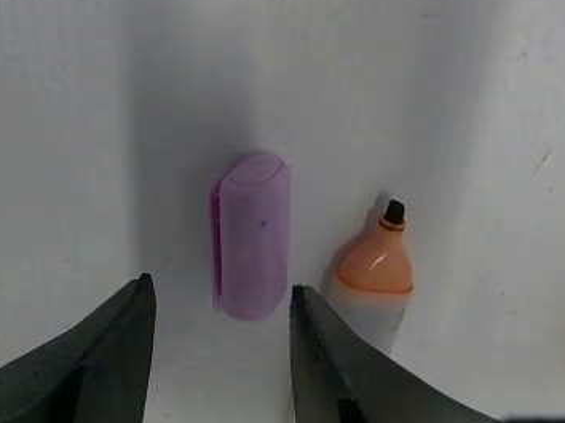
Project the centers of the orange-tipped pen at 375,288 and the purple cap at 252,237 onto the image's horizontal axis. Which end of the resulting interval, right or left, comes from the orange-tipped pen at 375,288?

Right

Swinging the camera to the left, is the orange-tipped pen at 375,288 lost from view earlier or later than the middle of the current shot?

Earlier

